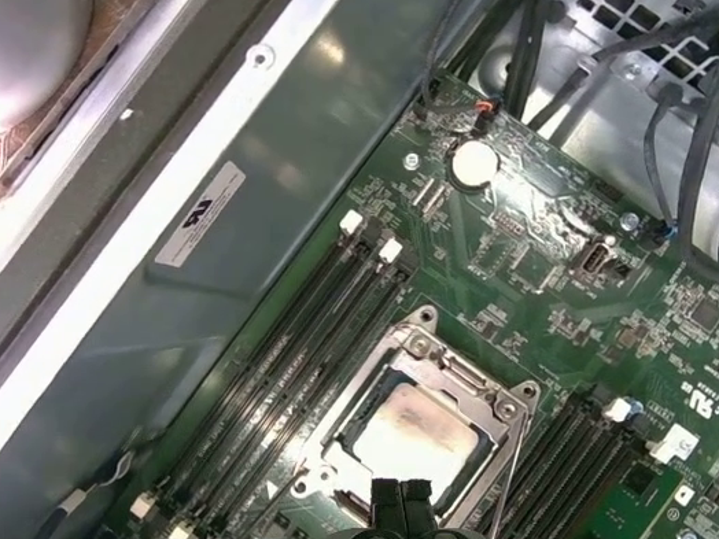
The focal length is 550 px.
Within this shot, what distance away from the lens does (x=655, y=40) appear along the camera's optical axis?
9.33 inches

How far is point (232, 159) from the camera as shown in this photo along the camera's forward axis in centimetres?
13.1

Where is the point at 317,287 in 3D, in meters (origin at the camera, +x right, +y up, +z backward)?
(-0.018, -0.008, -0.242)

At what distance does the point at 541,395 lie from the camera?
0.23 m

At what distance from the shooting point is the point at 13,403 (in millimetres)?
95

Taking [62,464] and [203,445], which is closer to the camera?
[62,464]

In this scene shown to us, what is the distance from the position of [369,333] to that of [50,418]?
0.436ft

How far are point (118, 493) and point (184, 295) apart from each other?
5.14 inches

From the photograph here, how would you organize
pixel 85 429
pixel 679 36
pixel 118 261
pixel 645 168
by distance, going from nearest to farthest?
pixel 118 261, pixel 85 429, pixel 679 36, pixel 645 168

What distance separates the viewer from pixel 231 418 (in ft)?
0.78

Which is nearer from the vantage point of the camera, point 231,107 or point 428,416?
point 231,107

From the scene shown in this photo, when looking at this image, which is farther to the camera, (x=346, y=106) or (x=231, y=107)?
(x=346, y=106)

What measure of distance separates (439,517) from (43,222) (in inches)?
7.68

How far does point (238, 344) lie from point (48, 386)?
0.485ft

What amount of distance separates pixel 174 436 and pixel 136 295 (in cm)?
13.0

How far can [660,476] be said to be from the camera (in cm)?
20.6

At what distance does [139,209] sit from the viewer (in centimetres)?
9.7

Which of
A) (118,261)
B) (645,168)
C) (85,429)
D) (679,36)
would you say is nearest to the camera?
(118,261)

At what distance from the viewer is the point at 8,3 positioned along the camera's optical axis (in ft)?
0.78

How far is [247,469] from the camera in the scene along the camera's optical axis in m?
0.24

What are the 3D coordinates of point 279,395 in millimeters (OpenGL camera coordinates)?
(-35, -55, -237)

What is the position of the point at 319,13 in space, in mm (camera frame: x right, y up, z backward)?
(-7, 46, -99)

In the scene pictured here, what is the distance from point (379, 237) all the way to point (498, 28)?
121mm
